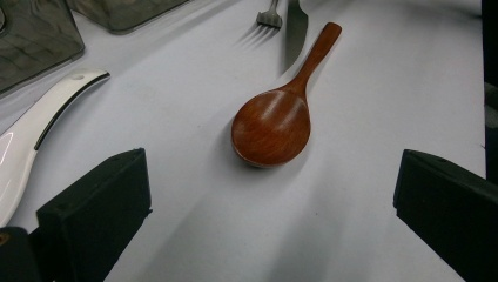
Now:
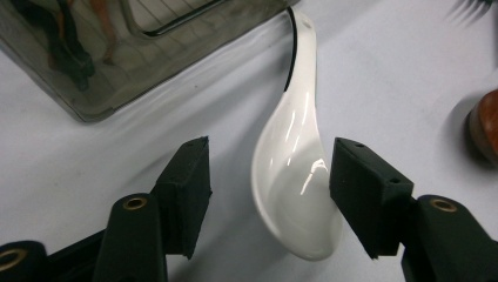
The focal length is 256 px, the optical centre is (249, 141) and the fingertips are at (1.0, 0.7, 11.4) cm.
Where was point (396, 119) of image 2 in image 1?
[167, 140]
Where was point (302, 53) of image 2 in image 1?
[42, 102]
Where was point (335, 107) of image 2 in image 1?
[98, 143]
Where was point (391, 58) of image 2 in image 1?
[172, 86]
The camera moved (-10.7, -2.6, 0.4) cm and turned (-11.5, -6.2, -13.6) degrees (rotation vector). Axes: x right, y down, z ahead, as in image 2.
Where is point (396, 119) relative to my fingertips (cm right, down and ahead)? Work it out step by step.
In image 1: (167, 140)
Lens distortion: small
Corrected for the turn = (167, 140) rotated by (11.5, 6.2, 13.6) degrees = (203, 73)
Shift in x = 203 - 396 = -193 px
Pixels from centre = 203 - 249 = -46 px
Depth = (focal length * move right - pixels from centre * move ahead) / shift = (256 * (-10.7) - (-46) * 0.4) / (-193) = (-2739.2 - (-18.4)) / (-193) = -2720.8 / (-193) = 14.1 cm
Right of the camera = (x - centre x) * depth / focal length = (396 - 249) * 14.1 / 256 = 8.1 cm
Down from the camera = (y - centre y) * depth / focal length = (119 - 141) * 14.1 / 256 = -1.2 cm
From the fingertips = (right, down, depth) - fingertips = (8.1, -1.2, 14.1) - (1.0, 0.7, 11.4) = (7.1, -1.9, 2.7) cm
Between the fingers? no
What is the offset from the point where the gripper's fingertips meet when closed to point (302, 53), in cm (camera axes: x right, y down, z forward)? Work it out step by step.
In image 1: (42, 102)
Lens distortion: small
Corrected for the turn = (42, 102) rotated by (11.5, 6.2, 13.6) degrees = (92, 7)
Shift in x = 92 - 302 = -210 px
Pixels from centre = 92 - 249 = -157 px
Depth = (focal length * move right - pixels from centre * move ahead) / shift = (256 * (-10.7) - (-157) * 0.4) / (-210) = (-2739.2 - (-62.8)) / (-210) = -2676.4 / (-210) = 12.7 cm
Right of the camera = (x - centre x) * depth / focal length = (302 - 249) * 12.7 / 256 = 2.6 cm
Down from the camera = (y - centre y) * depth / focal length = (53 - 141) * 12.7 / 256 = -4.4 cm
From the fingertips = (right, down, depth) - fingertips = (2.6, -4.4, 12.7) - (1.0, 0.7, 11.4) = (1.6, -5.1, 1.3) cm
Between the fingers? no
